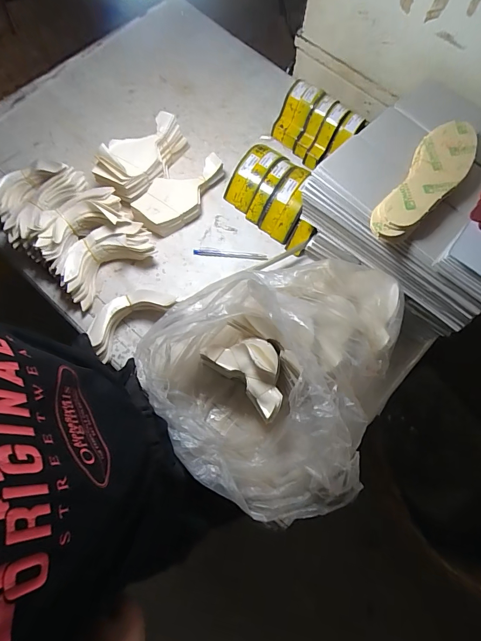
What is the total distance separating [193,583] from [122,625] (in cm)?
132.6

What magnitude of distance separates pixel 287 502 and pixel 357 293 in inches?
12.50

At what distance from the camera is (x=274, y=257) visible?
71.4 cm

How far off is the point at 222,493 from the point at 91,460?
0.790ft

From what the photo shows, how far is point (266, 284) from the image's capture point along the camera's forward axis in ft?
1.629

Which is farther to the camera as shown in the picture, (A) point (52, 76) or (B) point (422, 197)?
(A) point (52, 76)

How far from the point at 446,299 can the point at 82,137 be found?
808 millimetres

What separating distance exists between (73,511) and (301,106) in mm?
822

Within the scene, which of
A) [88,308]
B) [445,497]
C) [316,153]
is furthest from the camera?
[445,497]

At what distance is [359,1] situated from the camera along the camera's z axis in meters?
0.670

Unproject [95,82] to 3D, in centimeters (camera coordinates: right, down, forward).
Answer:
(-35.0, -57.6, 89.1)

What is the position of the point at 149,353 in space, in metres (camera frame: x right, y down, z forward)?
(-0.142, 0.051, 0.575)

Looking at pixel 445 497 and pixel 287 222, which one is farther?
pixel 445 497

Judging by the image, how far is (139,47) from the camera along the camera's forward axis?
3.033 feet

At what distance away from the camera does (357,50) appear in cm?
73.9

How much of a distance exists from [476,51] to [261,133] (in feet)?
1.358

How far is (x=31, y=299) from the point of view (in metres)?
0.717

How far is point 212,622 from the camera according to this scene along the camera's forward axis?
56.01 inches

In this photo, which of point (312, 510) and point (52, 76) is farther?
point (52, 76)

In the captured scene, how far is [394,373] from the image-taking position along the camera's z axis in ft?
2.161

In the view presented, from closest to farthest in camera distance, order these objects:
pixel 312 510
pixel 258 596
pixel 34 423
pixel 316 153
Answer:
pixel 34 423 → pixel 312 510 → pixel 316 153 → pixel 258 596

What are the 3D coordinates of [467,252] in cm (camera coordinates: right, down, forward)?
(30.5, -9.1, 49.4)

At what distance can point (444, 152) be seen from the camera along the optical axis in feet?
1.845
